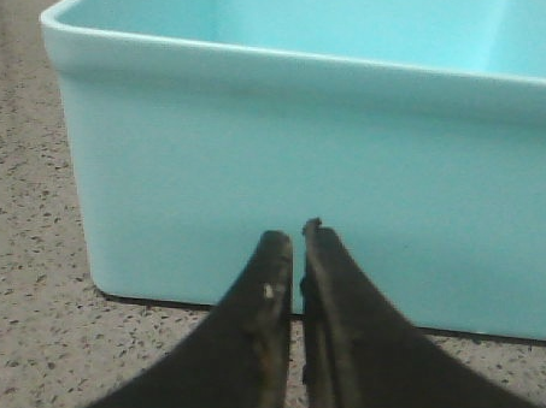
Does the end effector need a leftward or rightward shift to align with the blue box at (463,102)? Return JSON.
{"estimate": "right"}

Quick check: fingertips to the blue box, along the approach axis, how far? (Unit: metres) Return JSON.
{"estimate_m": 0.064}

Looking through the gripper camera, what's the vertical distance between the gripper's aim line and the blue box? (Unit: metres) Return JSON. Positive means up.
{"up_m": 0.020}

